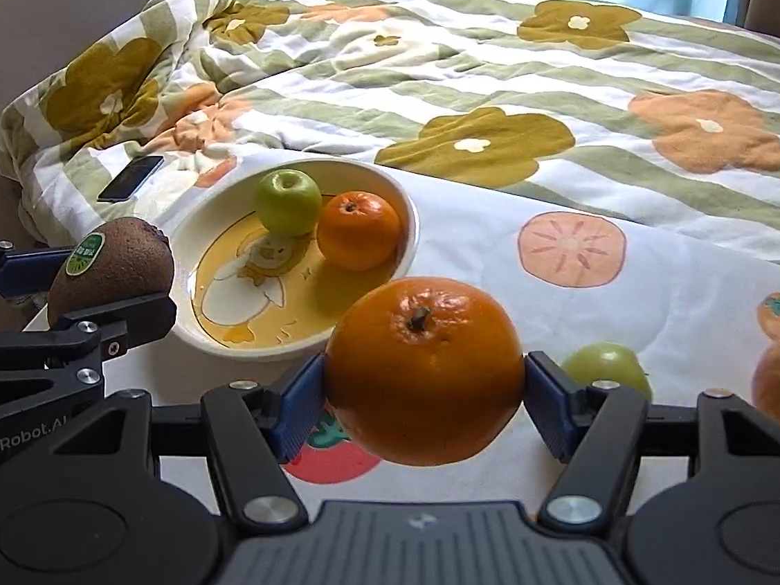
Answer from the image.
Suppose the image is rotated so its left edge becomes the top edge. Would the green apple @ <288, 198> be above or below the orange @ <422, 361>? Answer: Above.
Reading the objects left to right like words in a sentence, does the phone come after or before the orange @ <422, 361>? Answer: Before.
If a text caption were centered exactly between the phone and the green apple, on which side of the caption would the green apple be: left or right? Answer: Right.
